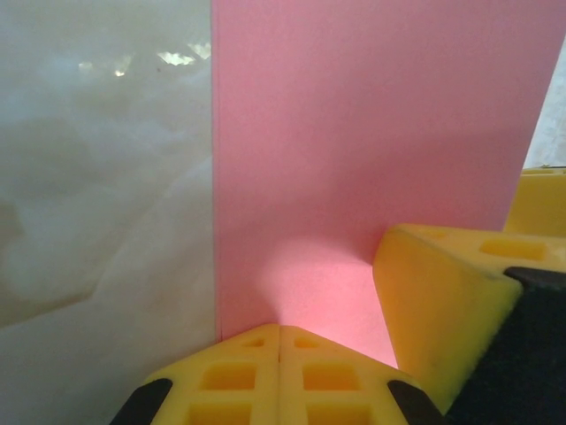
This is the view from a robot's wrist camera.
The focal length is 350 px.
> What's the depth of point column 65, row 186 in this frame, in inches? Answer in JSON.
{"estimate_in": 2.0}
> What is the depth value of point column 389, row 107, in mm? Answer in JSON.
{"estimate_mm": 81}
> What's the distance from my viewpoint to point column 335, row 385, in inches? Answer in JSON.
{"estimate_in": 2.8}
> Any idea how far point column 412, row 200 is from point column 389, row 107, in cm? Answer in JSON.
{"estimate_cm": 2.7}
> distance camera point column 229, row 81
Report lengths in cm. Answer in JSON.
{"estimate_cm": 6.1}
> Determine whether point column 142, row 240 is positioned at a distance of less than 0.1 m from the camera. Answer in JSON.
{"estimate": true}
